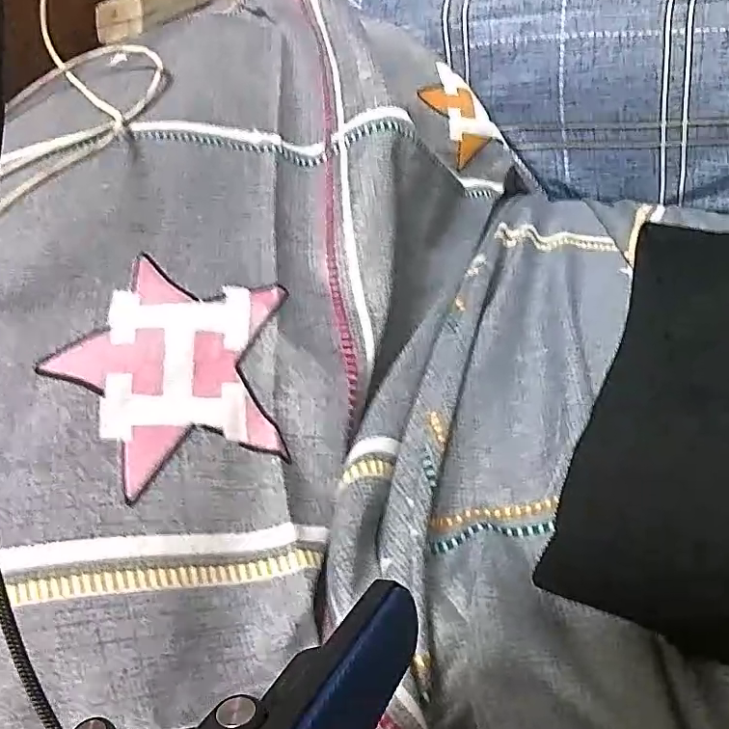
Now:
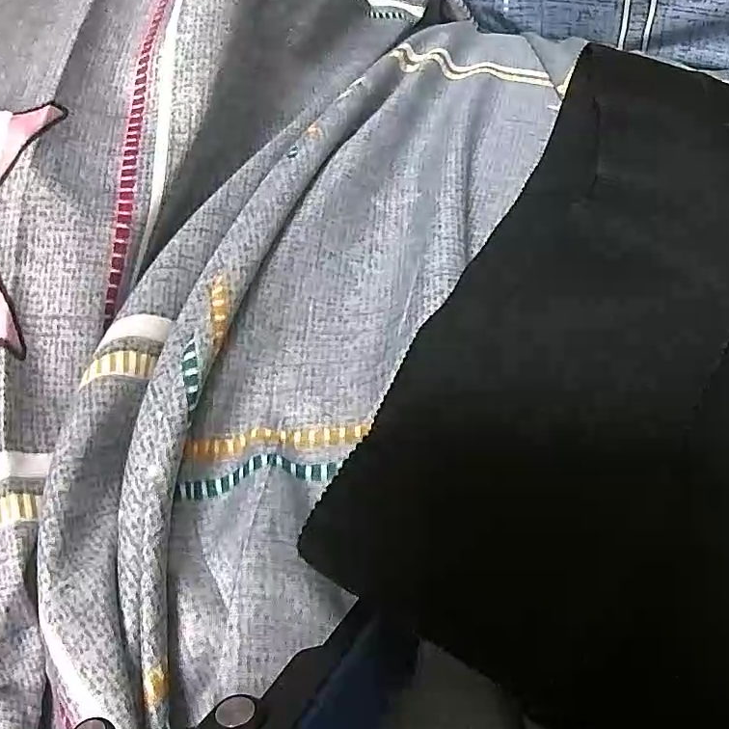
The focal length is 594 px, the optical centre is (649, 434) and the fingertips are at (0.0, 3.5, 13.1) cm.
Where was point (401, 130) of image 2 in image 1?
[521, 299]
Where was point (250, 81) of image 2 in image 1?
[403, 263]
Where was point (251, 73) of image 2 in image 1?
[402, 258]
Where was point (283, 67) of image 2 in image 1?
[419, 249]
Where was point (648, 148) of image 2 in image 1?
[700, 303]
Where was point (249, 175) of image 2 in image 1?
[423, 338]
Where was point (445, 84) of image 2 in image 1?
[540, 256]
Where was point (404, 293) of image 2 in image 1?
[553, 420]
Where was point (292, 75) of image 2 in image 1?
[426, 254]
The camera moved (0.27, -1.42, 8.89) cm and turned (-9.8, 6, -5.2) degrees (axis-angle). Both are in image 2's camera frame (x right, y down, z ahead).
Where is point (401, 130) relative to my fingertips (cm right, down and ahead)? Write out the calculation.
Same point in image 1: (521, 299)
Lens distortion: too large to triangulate
Depth by eye ≈ 18.1 cm
Right of the camera ≈ -9.0 cm
Down from the camera ≈ -11.0 cm
From the fingertips = (right, down, depth) - fingertips = (-9.0, -11.0, 18.1) - (0.0, 3.5, 13.1) = (-9.0, -14.5, 5.0) cm
Between the fingers? no
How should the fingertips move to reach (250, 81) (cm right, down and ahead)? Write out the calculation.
Same point in image 1: (403, 263)
Lens distortion: too large to triangulate
Depth by eye ≈ 14.1 cm
Right of the camera ≈ -13.6 cm
Down from the camera ≈ -12.0 cm
From the fingertips = (right, down, depth) - fingertips = (-13.6, -12.0, 14.1) - (0.0, 3.5, 13.1) = (-13.6, -15.5, 1.0) cm
Between the fingers? no
